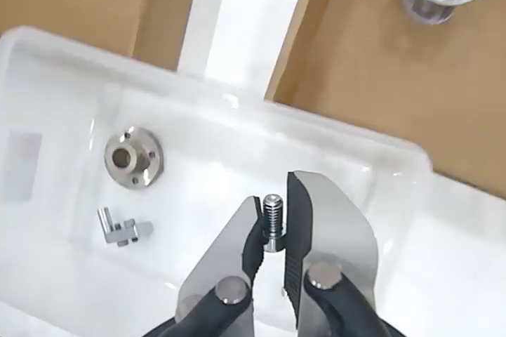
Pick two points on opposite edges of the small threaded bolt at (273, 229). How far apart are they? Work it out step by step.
Physical span ~ 2.0 cm
Edges: (273, 194), (273, 252)
Span in pixels = 252 - 194 = 58 px
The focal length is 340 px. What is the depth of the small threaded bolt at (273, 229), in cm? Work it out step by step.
Distance = focal length * physical span / span in pixels = 340 * 2.0 / 58 = 11.7 cm
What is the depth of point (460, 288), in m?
0.29
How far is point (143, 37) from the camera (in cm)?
24.6
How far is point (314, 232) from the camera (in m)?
0.09
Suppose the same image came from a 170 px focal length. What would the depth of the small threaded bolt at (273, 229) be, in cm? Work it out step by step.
Distance = focal length * physical span / span in pixels = 170 * 2.0 / 58 = 5.9 cm
